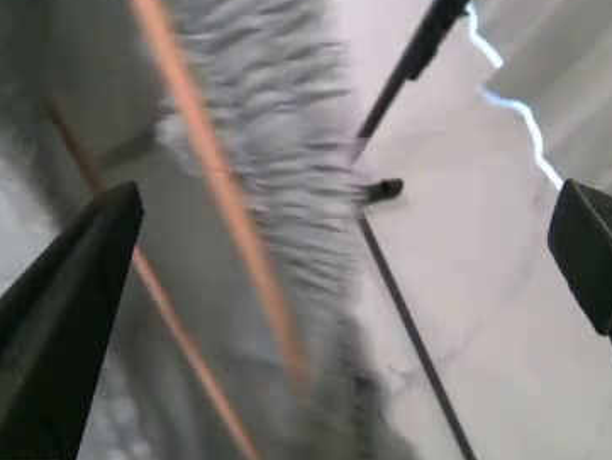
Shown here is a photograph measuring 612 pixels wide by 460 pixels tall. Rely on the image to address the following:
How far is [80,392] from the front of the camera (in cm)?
12.5

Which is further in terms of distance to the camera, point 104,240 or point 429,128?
point 429,128

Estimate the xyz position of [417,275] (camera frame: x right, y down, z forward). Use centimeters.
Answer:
(24.3, 9.8, 120.4)

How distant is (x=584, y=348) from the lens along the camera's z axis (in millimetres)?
1237

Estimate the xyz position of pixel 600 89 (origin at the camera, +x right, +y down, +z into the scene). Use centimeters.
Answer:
(68.4, -32.7, 125.4)

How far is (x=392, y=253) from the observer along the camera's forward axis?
120.9cm

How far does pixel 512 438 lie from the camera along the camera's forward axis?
110.5 cm

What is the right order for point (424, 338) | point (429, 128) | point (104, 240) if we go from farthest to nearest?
point (429, 128), point (424, 338), point (104, 240)

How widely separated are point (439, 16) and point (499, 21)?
0.903m

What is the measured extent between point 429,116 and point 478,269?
1.374 feet

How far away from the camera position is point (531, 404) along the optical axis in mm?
1147

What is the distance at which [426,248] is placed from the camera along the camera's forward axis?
4.063 ft

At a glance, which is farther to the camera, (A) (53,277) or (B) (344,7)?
(B) (344,7)

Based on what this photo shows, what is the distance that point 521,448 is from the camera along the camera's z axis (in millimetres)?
1101

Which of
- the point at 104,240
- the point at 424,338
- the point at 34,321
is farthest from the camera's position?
the point at 424,338

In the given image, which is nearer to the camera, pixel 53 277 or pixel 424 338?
pixel 53 277

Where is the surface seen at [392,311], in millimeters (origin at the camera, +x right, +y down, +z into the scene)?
(179, 168, 1152)

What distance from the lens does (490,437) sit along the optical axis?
1.094 meters

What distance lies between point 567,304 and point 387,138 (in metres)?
0.571

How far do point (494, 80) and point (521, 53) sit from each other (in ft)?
0.360

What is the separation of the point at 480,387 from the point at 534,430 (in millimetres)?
138

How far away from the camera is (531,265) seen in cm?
129.5

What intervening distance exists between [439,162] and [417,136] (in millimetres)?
85
